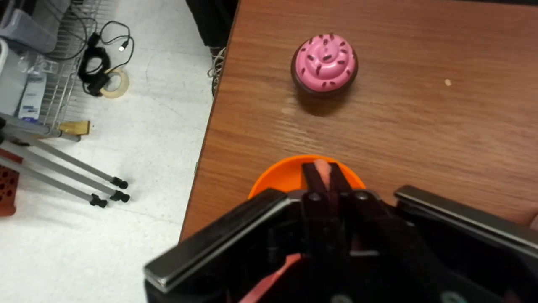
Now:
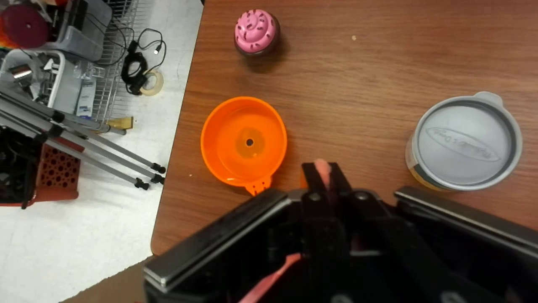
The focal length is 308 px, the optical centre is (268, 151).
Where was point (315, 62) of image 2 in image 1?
[395, 109]
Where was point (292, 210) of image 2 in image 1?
on the gripper
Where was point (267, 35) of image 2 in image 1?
[347, 71]
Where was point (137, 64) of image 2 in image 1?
[98, 60]
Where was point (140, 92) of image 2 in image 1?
[100, 93]
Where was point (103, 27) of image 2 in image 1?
[59, 14]
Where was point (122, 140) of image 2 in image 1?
[74, 148]
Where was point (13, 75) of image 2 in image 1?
out of view
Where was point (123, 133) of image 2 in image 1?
[77, 139]
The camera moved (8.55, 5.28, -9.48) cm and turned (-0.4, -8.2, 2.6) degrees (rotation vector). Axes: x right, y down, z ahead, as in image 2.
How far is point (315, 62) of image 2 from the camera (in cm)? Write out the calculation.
In image 1: (395, 109)
Lens distortion: small
With the camera's turn undone = (395, 109) rotated by (0.4, 8.2, -2.6) degrees = (448, 96)
Shift in x = 448 - 315 = 133 px
Pixels from centre = 448 - 268 = 180 px
Depth = (focal length · move right - pixels from centre · move ahead) / shift = (308 · 8.55 - 180 · (-9.48)) / 133 = (2633.4 - (-1706.4)) / 133 = 4339.8 / 133 = 32.6 cm
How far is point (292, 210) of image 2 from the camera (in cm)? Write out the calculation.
In image 1: it moves with the camera, so can't triangulate
Depth by eye ≈ 12.6 cm
